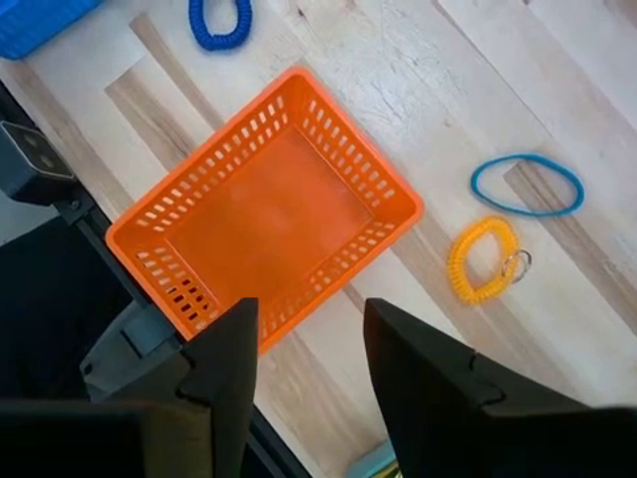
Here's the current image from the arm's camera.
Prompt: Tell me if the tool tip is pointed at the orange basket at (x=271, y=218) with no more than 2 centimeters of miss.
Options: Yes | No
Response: No

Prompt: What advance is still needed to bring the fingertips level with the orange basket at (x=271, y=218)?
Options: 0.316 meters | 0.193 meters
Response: 0.193 meters

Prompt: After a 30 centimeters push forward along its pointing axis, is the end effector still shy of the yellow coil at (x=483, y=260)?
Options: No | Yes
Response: No

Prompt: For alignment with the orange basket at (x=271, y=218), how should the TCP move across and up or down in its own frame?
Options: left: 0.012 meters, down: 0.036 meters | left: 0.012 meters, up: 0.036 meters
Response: left: 0.012 meters, down: 0.036 meters

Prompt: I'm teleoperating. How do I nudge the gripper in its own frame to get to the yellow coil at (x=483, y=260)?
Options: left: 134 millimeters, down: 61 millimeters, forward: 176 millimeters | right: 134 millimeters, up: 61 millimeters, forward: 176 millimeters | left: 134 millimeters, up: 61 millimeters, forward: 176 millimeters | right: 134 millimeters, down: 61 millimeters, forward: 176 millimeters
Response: right: 134 millimeters, down: 61 millimeters, forward: 176 millimeters

